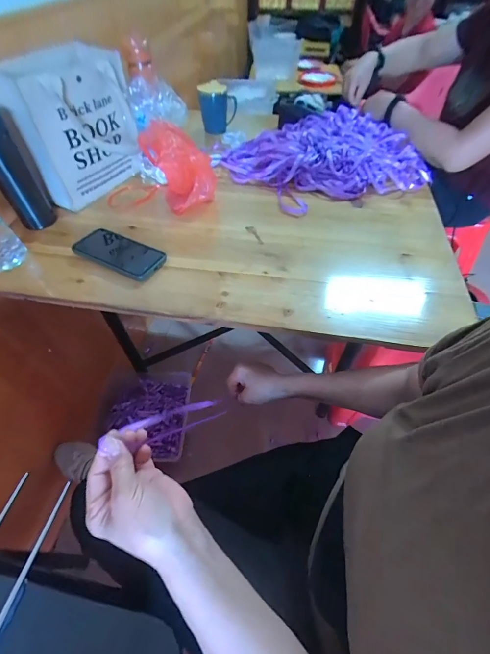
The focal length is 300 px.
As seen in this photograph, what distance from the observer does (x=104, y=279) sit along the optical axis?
0.535 metres

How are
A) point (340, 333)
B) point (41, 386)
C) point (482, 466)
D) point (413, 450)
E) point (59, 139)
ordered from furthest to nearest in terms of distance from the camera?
1. point (41, 386)
2. point (59, 139)
3. point (340, 333)
4. point (413, 450)
5. point (482, 466)

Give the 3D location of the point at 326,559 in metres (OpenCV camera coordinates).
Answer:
(0.097, 0.275, 0.360)

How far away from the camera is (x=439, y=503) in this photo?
22.3cm

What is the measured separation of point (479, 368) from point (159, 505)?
0.293 m

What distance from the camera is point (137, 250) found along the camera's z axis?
0.555 meters

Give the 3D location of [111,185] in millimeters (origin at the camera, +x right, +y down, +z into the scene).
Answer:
(-317, -338, 725)

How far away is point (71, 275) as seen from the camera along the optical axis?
1.794 feet

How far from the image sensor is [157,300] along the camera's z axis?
493 millimetres

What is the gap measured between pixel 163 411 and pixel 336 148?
0.932m

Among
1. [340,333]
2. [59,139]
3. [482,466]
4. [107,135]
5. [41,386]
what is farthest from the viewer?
[41,386]

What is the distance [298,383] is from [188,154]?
480 mm

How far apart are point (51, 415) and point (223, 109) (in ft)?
3.240

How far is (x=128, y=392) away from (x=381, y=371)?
93.5 cm

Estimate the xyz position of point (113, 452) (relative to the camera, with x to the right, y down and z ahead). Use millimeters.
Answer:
(-129, 124, 300)

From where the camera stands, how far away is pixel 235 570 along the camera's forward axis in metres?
0.291

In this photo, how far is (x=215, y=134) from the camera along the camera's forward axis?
955 millimetres

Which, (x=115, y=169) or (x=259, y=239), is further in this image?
(x=115, y=169)

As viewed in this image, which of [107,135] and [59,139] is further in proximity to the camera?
[107,135]

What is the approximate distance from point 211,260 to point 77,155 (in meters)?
0.362

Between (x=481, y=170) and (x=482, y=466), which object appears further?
(x=481, y=170)

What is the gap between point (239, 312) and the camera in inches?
19.04

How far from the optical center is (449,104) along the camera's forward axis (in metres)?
0.853
